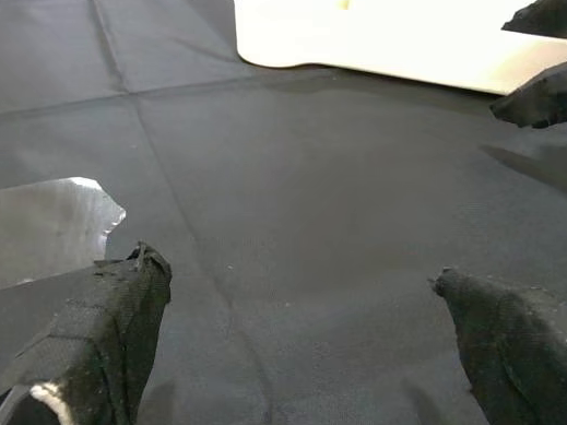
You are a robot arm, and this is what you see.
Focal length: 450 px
Seen from the camera, point [564, 26] lies at a depth of 25.4 centimeters.
Point [45, 272] is at a depth of 17.1 centimeters.
The estimated depth of point [521, 125] from the camera is 22.7 centimeters.
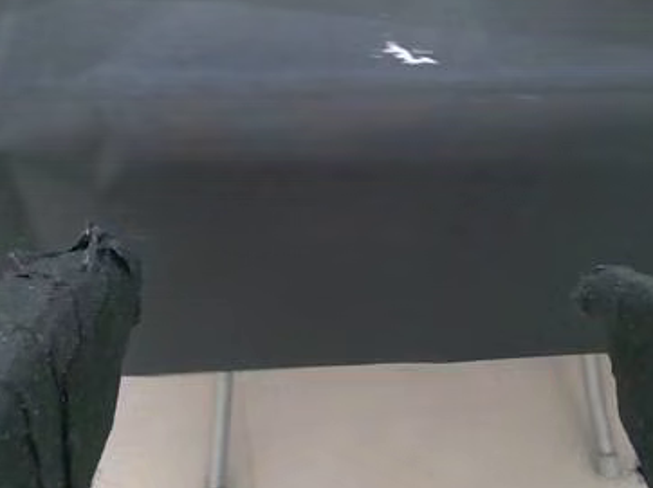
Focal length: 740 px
Seen from the camera, point [578, 101] lies at a depth of 18.4 centimeters.
Point [403, 96] is at a depth of 17.9 centimeters.
The estimated depth of point [74, 274] from the camera is 8.3 centimeters.
